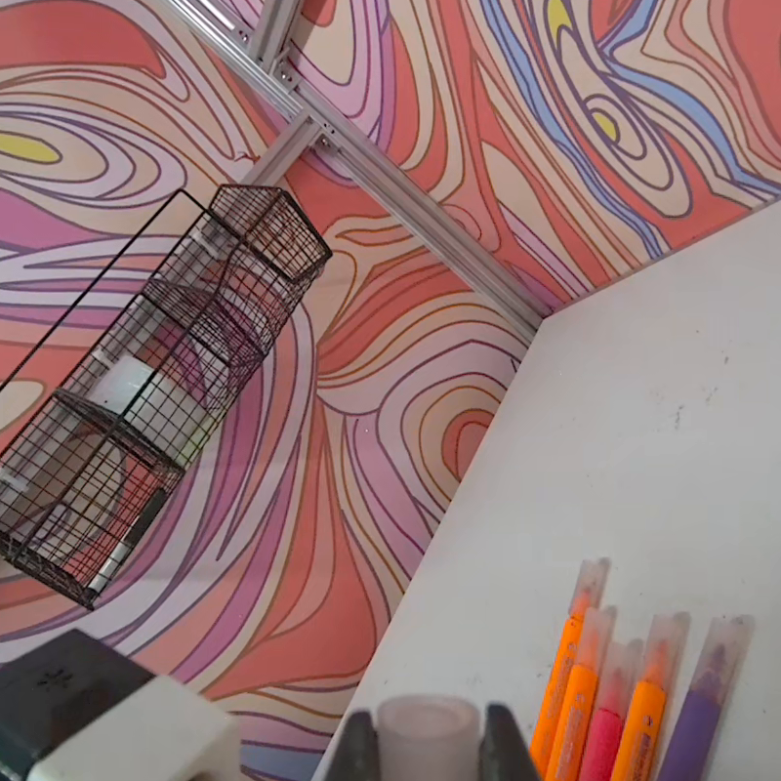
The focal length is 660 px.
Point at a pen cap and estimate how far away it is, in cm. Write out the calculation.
Pixel: (727, 637)
Endpoints: (706, 696), (735, 617)
Apparent size = √((735 − 706)² + (696 − 617)²) = 84 px
True size ≈ 3.8 cm
Distance = focal length × true size ÷ apparent size = 660 × 3.8 ÷ 84 = 29.9 cm
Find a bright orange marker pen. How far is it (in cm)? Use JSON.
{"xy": [643, 727], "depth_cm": 32.9}
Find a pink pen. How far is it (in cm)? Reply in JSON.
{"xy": [624, 658], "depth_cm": 37.5}
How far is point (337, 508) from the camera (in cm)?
73.6
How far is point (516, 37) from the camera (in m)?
0.618
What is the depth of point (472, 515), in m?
0.657
